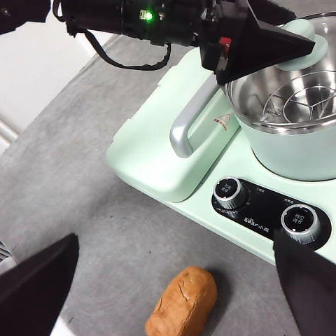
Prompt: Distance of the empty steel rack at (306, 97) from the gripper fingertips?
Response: 272 millimeters

